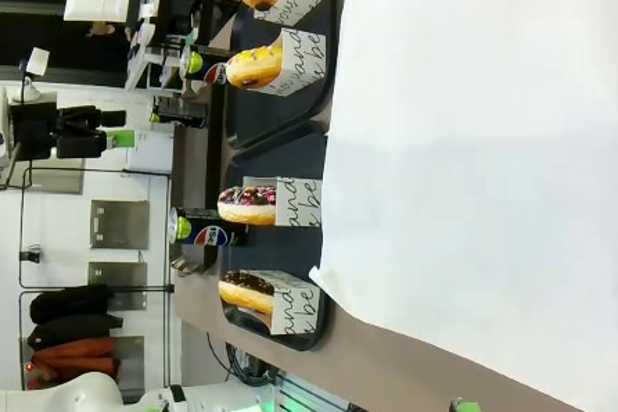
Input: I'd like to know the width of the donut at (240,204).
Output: 3.9 centimeters
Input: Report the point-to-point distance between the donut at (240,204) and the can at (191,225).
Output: 16.9 centimeters
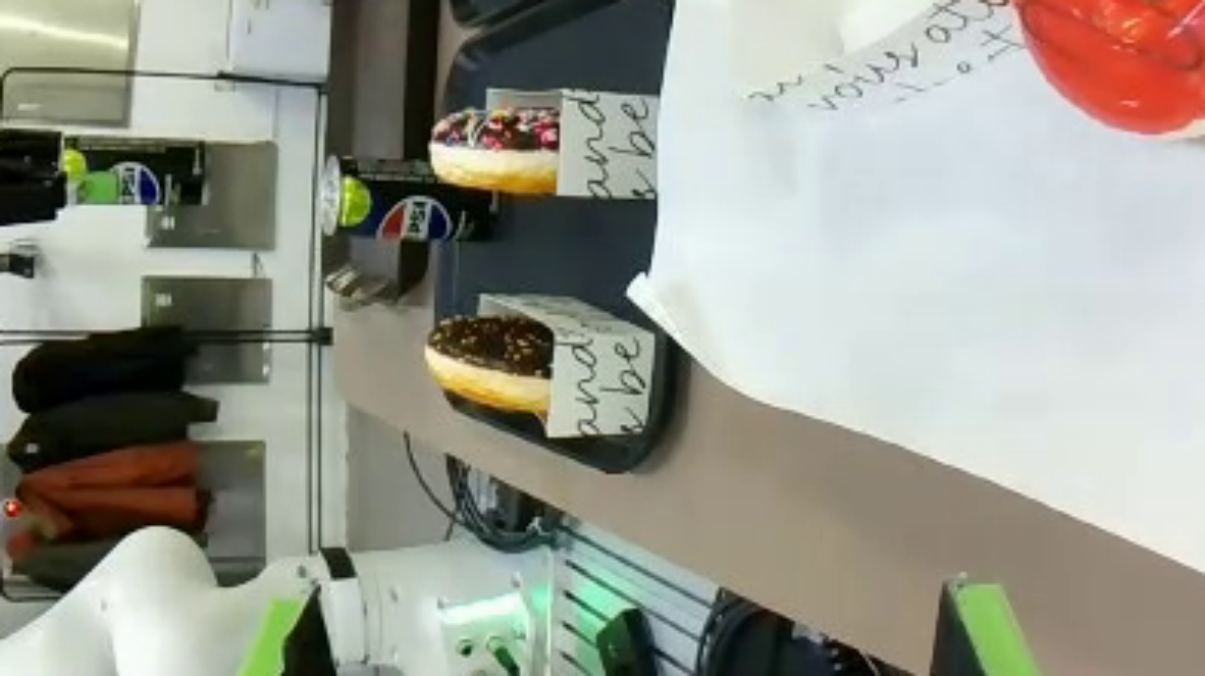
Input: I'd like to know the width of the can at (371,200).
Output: 5.0 centimeters
